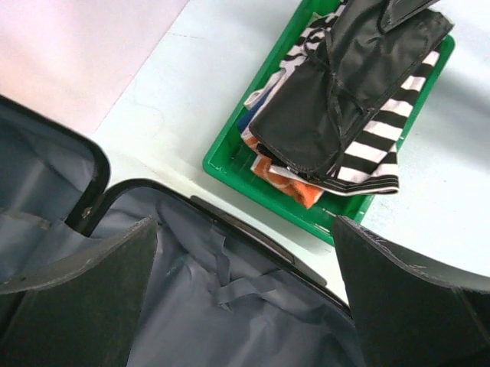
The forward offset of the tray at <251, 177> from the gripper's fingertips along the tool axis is 242 mm.
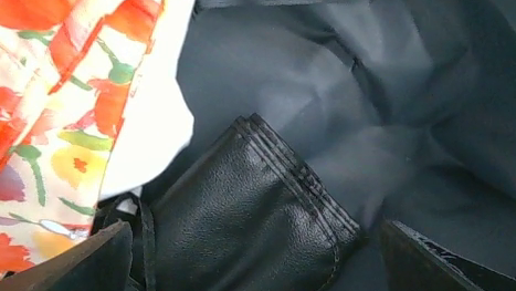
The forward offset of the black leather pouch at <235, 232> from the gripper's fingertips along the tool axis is 52 mm.
